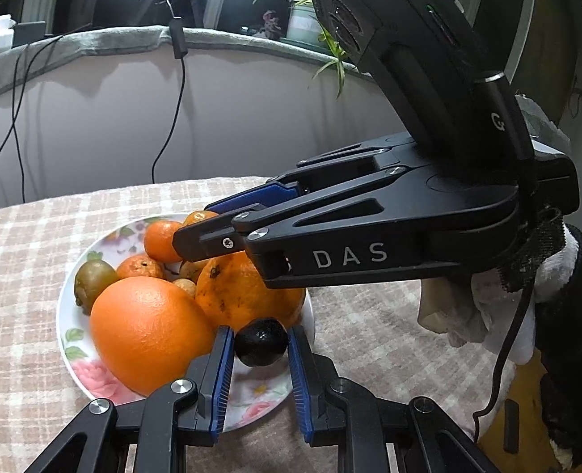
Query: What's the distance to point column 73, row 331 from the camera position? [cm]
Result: 12.4 cm
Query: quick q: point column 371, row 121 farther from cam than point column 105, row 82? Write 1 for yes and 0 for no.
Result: 1
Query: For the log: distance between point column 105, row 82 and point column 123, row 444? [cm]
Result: 44.4 cm
